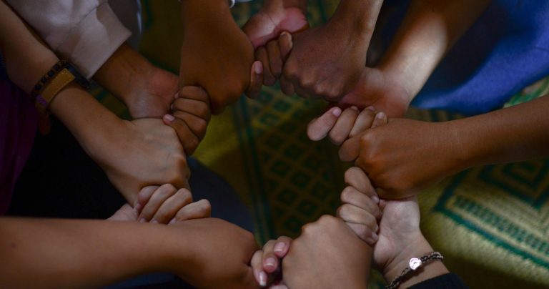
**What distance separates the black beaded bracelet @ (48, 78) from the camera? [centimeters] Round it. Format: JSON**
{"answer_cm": 81}

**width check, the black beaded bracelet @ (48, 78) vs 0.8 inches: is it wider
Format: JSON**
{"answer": false}

